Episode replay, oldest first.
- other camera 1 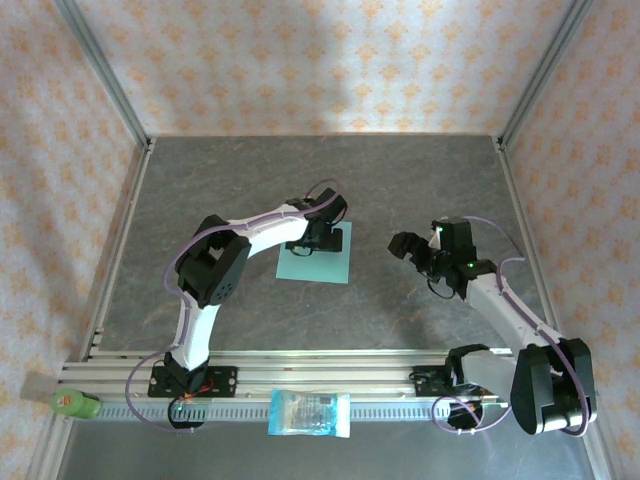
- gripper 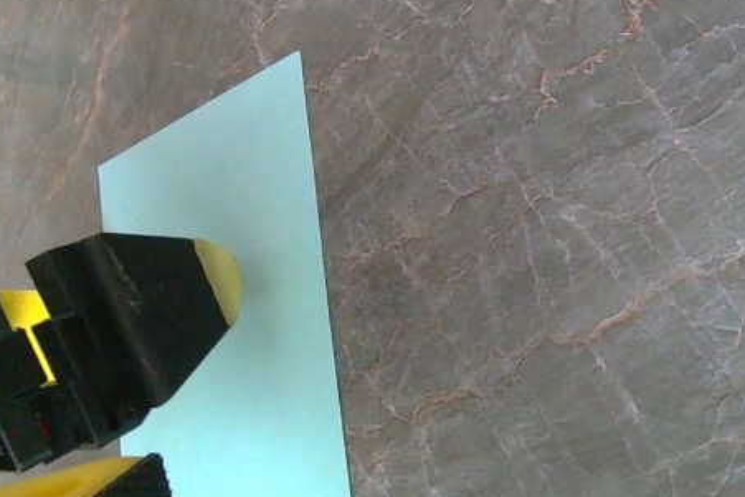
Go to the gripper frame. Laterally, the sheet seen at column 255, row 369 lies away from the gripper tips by 9.1 centimetres to the left.
